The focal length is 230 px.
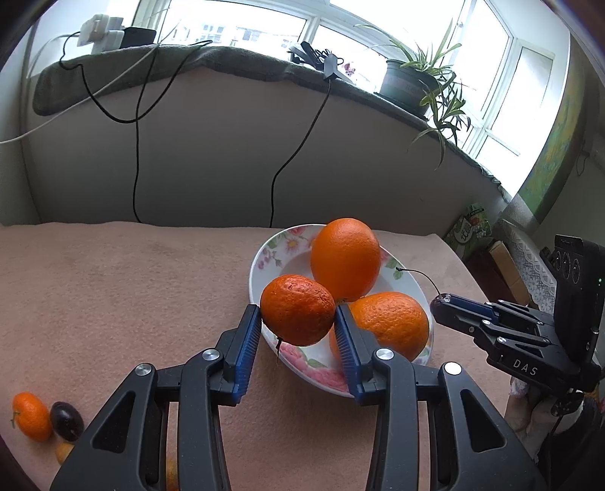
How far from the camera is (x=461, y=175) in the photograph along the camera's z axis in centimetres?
53.4

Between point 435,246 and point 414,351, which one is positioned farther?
point 435,246

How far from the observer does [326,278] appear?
0.621ft

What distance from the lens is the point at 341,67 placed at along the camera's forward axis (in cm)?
82.6

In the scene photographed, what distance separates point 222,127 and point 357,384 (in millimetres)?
340

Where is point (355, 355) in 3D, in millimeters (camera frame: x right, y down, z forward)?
(21, 38, 75)

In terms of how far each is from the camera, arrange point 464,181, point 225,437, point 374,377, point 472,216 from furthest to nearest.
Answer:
1. point 472,216
2. point 464,181
3. point 225,437
4. point 374,377

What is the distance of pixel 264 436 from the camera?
0.383 ft

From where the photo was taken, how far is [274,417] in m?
0.129

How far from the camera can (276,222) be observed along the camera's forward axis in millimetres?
448

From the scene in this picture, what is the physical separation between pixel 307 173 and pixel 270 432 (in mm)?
378

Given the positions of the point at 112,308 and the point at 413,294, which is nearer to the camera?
the point at 112,308

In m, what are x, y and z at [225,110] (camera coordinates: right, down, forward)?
(-0.103, -0.198, 0.274)

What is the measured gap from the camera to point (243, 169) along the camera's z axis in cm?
34.7

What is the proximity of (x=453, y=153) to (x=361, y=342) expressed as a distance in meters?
0.614

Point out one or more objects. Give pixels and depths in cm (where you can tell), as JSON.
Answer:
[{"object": "potted plant", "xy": [408, 83], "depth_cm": 36.7}, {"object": "small tangerine", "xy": [297, 310], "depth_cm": 10.0}, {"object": "floral white plate", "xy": [265, 257], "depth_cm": 19.6}, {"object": "dark grape", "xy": [66, 421]}]

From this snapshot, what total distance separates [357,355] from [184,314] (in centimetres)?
14.3

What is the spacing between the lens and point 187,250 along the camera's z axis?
210 mm
